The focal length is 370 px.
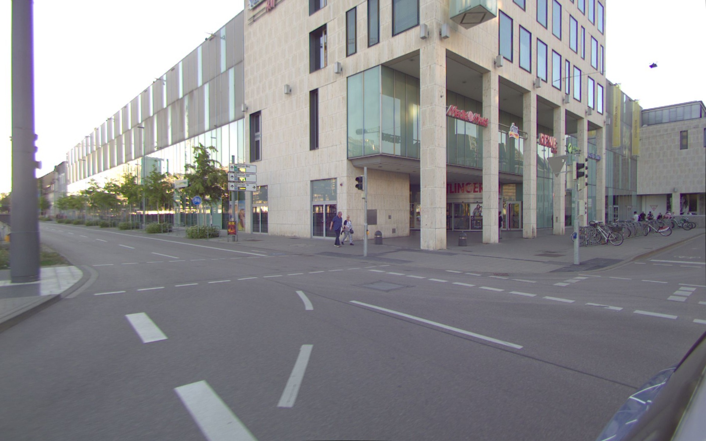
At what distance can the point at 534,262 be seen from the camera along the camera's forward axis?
12049 mm

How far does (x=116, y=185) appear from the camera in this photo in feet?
133

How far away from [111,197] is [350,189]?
139ft

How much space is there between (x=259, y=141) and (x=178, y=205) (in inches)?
675

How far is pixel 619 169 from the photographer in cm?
5708

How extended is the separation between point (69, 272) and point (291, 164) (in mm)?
16375

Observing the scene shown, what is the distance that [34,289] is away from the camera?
6984 millimetres

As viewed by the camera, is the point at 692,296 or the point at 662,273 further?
the point at 662,273

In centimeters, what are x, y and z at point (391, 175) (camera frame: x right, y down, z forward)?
(275, -251, 2346)

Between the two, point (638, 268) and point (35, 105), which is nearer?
point (35, 105)

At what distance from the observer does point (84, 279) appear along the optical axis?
8158mm

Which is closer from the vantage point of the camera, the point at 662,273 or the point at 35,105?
the point at 35,105

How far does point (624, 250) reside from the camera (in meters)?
15.1

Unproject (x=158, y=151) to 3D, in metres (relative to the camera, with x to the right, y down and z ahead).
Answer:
(-23.16, -7.63, 44.46)

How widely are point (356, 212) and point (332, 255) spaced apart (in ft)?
21.4

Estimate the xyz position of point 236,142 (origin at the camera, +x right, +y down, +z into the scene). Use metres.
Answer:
(-9.21, -5.84, 30.14)

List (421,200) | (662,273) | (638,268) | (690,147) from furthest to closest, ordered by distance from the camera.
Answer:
(690,147) → (421,200) → (638,268) → (662,273)

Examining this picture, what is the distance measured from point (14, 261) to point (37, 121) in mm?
2953

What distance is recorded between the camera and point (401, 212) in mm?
24231

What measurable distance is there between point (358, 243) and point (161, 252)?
359 inches

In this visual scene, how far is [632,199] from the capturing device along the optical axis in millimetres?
58624

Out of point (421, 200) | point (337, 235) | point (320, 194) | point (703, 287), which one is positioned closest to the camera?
point (703, 287)

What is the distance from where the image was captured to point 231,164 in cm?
2236
